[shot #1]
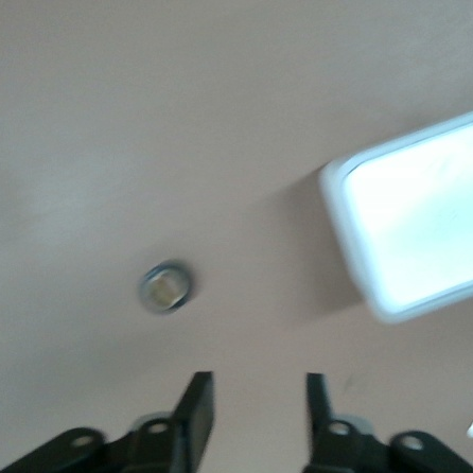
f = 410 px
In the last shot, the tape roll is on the left.
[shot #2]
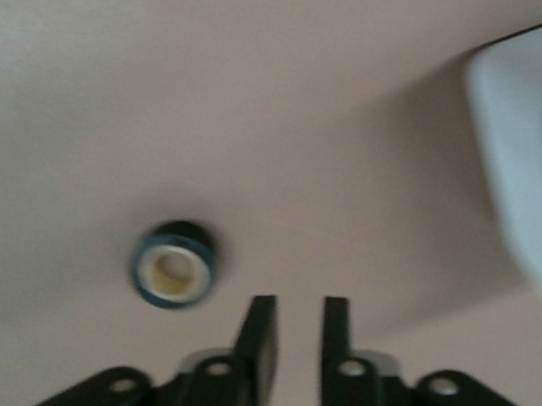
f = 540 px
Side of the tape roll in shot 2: left.
